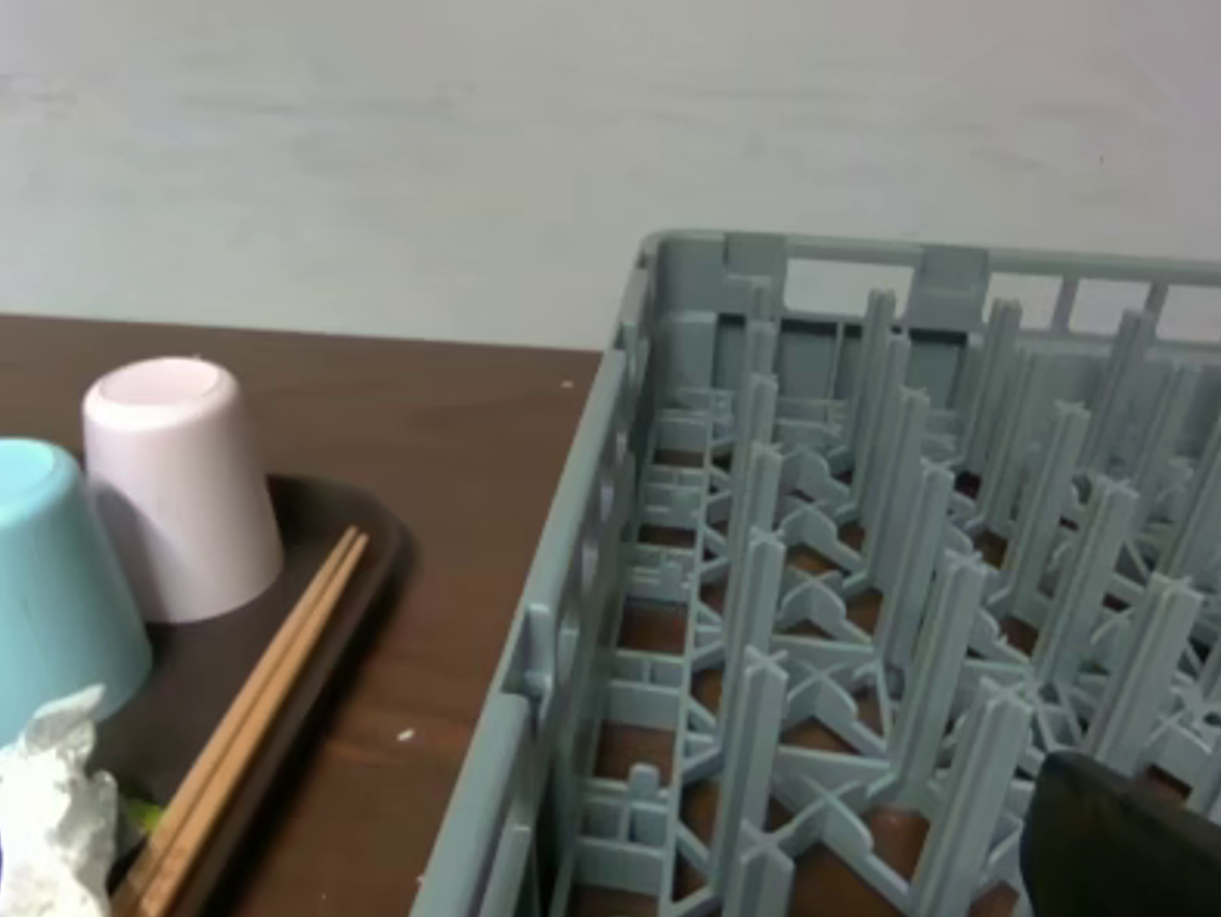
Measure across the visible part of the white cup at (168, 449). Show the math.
Real size ≈ 10.0 cm
Endpoints: (144, 360), (214, 614)
Size in the image = √((214 − 144)² + (614 − 360)²) = 263 px
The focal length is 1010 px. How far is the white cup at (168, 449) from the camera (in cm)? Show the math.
Depth = focal length × real size ÷ size in the image = 1010 × 10.0 ÷ 263 = 38.4 cm
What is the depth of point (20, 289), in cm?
66.7
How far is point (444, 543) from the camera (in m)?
0.44
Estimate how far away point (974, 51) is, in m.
0.51
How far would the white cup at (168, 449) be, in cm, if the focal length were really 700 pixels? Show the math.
Depth = focal length × real size ÷ size in the image = 700 × 10.0 ÷ 263 = 26.6 cm
